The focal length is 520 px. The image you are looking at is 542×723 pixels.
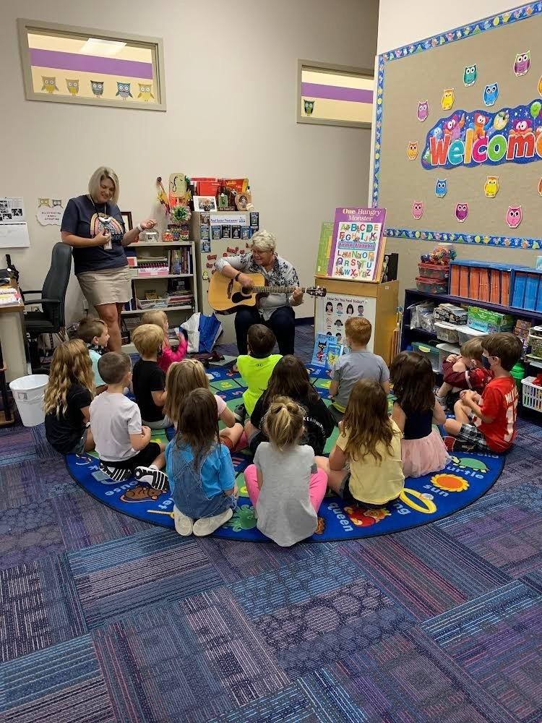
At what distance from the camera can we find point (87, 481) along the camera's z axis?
292 centimetres

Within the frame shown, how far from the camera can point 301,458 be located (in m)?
2.29

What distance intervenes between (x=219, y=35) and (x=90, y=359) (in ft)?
13.7

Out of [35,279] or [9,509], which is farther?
[35,279]

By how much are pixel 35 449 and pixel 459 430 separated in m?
2.68

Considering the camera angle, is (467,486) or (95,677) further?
(467,486)

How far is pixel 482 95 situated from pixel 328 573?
3.81 metres

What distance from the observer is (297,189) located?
6.30 meters

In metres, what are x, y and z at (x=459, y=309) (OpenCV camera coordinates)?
(1.50, -0.41, 4.18)

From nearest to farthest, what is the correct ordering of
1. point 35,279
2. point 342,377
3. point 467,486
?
point 467,486 < point 342,377 < point 35,279

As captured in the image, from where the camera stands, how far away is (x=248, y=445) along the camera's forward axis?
319 centimetres

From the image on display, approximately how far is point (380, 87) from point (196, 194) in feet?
6.86

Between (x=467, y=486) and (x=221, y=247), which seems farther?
(x=221, y=247)

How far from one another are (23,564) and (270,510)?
1.09 m

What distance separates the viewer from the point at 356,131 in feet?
21.5

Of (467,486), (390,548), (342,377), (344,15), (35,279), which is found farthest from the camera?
(344,15)

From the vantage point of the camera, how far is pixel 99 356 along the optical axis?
349 centimetres

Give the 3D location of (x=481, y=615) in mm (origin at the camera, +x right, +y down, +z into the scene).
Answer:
(793, 956, 1975)

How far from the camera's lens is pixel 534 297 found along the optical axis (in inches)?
146

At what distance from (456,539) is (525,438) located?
1375 mm

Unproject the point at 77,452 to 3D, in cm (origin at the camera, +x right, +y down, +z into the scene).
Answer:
(-118, 55, 320)

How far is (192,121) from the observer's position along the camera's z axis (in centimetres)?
556

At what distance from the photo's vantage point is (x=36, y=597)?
6.84 ft
